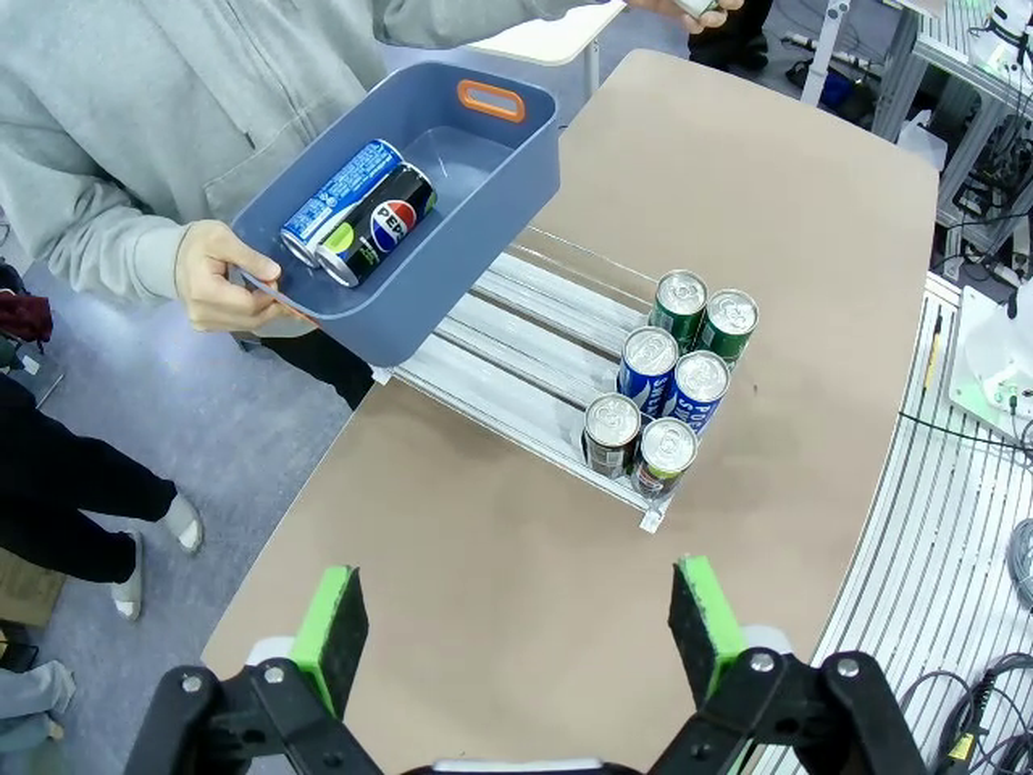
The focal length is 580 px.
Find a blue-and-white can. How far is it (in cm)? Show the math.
Position in the image: (651, 347)
Opposite edges: (622, 364), (672, 376)
Apparent span = √((672 - 622)² + (376 - 364)²) = 51 px
Real span ≈ 4.8 cm
Distance from the camera = focal length · real span / apparent span = 580 · 4.8 / 51 = 54.6 cm
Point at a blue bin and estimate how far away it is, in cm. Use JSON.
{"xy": [478, 129], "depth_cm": 55.9}
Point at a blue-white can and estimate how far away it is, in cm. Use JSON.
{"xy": [378, 160], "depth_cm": 50.0}
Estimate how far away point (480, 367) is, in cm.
68.7
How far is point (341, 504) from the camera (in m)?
0.643
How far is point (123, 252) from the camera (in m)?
0.434
